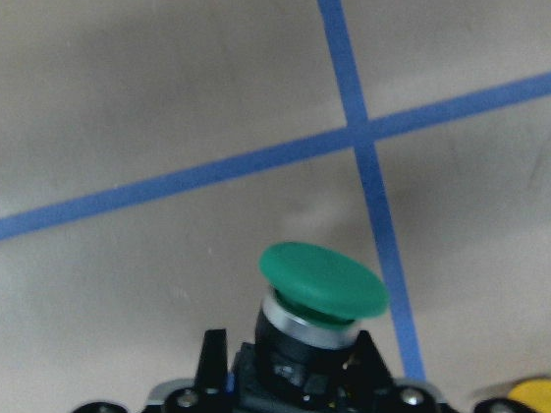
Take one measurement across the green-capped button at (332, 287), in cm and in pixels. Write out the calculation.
Physical span ≈ 4.2 cm
Endpoints: (260, 260), (386, 308)
Apparent span = √((386 − 260)² + (308 − 260)²) = 135 px
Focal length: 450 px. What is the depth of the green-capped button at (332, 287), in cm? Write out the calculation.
Depth = focal length × physical span ÷ apparent span = 450 × 4.2 ÷ 135 = 14.0 cm
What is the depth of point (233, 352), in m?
0.226
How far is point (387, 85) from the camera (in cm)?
20.7
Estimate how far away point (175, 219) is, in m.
0.217
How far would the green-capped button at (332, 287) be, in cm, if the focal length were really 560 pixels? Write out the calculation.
Depth = focal length × physical span ÷ apparent span = 560 × 4.2 ÷ 135 = 17.4 cm
